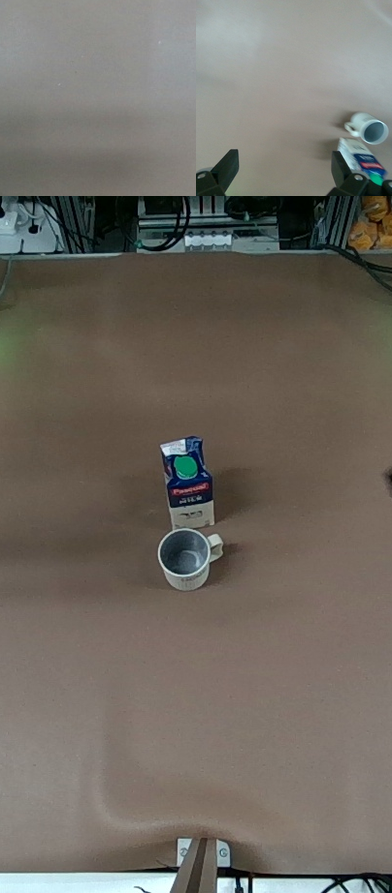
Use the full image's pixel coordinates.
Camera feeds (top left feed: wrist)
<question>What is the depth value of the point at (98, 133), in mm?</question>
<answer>638 millimeters</answer>
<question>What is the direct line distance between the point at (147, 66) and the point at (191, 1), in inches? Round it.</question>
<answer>5 inches</answer>
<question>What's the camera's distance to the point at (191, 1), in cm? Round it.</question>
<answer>58 centimeters</answer>
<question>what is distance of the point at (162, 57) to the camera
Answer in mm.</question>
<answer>601 millimeters</answer>
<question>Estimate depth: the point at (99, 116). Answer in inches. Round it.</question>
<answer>25 inches</answer>
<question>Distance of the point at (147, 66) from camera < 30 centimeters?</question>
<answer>No</answer>
